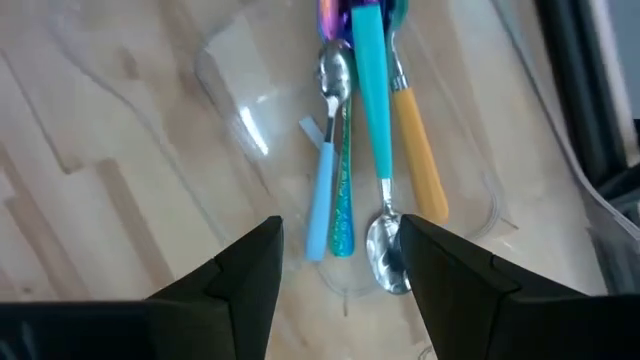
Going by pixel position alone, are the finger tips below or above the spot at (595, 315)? above
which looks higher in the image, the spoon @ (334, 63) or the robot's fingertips the spoon @ (334, 63)
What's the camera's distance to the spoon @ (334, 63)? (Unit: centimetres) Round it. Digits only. 22
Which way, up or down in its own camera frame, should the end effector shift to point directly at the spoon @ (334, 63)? up
